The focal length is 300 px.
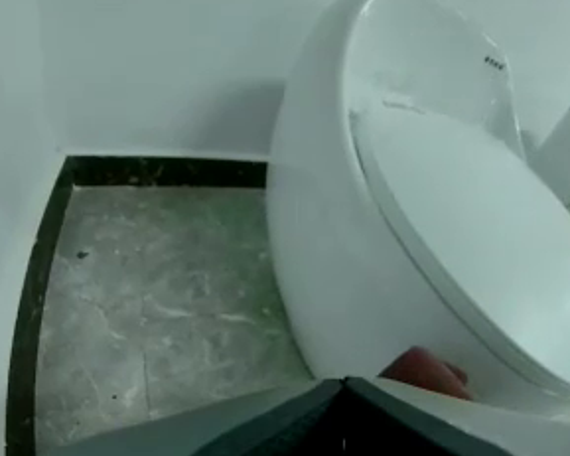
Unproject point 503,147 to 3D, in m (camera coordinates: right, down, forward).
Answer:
(0.353, -0.136, 0.396)

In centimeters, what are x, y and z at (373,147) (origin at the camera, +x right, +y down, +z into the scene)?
(8.9, -8.4, 28.8)

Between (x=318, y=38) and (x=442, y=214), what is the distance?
0.309 metres

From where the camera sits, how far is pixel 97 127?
0.659 metres

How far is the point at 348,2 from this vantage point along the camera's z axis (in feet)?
1.103

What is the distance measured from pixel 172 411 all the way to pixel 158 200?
20.20 inches

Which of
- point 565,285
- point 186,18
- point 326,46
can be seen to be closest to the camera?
point 565,285

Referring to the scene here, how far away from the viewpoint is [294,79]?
0.444m

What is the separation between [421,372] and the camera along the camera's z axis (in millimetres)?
172

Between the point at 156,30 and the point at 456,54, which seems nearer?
the point at 456,54

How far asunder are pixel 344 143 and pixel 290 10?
1.551ft

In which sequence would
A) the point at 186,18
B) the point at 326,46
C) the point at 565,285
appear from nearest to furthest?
the point at 565,285 < the point at 326,46 < the point at 186,18

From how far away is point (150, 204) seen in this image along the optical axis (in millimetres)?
763

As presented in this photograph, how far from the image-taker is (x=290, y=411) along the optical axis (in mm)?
82

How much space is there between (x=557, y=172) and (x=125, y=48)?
1.357 meters

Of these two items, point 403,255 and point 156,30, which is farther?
point 156,30

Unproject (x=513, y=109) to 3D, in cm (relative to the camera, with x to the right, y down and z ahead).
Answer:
(42.6, -23.1, 43.9)

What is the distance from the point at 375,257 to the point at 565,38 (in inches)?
47.40

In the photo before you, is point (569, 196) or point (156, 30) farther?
point (569, 196)

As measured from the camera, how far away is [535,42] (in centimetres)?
67.1

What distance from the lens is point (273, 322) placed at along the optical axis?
0.610 metres

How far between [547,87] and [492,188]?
3.457 feet

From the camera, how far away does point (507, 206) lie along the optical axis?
26.7cm
